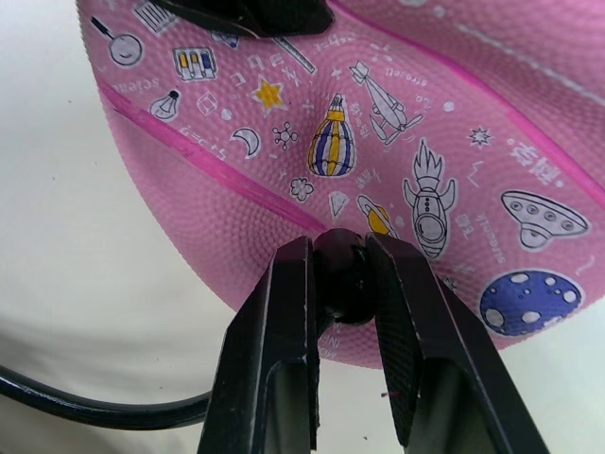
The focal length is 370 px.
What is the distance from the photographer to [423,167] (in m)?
0.09

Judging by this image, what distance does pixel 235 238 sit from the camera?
101 mm

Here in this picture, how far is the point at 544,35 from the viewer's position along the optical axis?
6.2cm

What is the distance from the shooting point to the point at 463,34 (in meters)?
0.07

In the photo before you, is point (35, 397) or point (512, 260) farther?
point (35, 397)

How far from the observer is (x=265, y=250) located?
10.4 centimetres

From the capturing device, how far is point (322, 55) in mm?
96

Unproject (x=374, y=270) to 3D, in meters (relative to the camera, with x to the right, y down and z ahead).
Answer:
(0.018, 0.011, 0.088)

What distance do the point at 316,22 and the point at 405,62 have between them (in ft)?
0.08

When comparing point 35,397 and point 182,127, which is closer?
point 182,127

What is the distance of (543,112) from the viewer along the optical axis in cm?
7.3

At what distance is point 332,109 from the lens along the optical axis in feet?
0.34

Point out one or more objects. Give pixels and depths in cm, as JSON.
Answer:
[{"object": "black fitting", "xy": [343, 275], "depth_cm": 8.7}, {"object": "hose", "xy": [94, 402], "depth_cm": 13.8}]

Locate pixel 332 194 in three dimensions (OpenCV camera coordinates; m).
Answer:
(0.009, -0.009, 0.110)

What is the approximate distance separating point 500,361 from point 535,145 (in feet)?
0.15

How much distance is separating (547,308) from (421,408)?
40 mm

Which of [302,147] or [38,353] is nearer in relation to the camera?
[302,147]

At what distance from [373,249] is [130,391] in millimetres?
116
